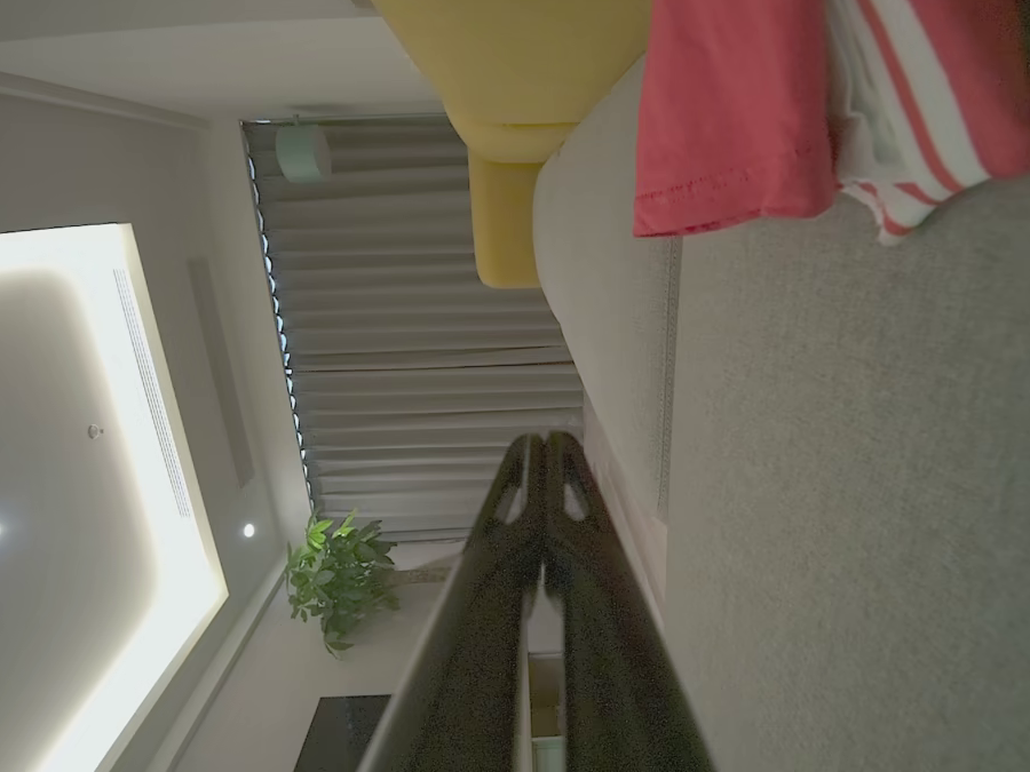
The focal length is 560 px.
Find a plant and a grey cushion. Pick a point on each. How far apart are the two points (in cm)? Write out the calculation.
Plant: at (337, 573), depth ≈ 333.8 cm
Grey cushion: at (607, 272), depth ≈ 72.4 cm
Difference across the image ≈ 173.9 cm
Depth difference = 333.8 − 72.4 = 261.4 cm
Distance = √(difference across the image² + depth difference²) = √(173.9² + 261.4²) = 314.0 cm
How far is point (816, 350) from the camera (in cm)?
20.0
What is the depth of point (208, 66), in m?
1.973
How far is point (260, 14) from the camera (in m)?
1.513
